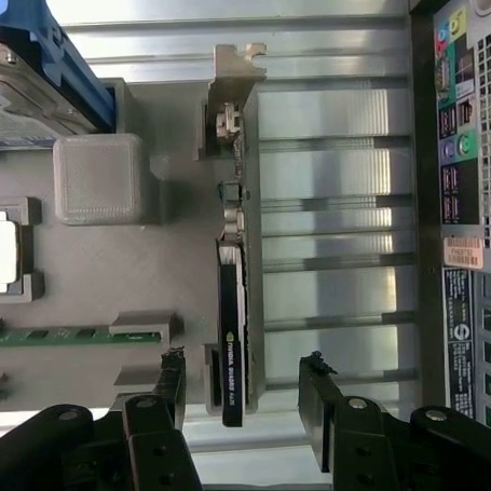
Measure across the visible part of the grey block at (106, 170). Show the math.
Actual span ≈ 2.8 cm
Opposite edges: (105, 134), (108, 224)
Apparent span = √((108 − 105)² + (224 − 134)²) = 90 px
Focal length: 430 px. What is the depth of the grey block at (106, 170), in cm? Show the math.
Distance from the camera = focal length × actual span ÷ apparent span = 430 × 2.8 ÷ 90 = 13.4 cm
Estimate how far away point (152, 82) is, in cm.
27.4
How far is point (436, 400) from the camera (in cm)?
27.4
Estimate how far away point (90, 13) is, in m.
0.275
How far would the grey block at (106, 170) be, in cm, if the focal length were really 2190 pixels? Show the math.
Distance from the camera = focal length × actual span ÷ apparent span = 2190 × 2.8 ÷ 90 = 68.1 cm
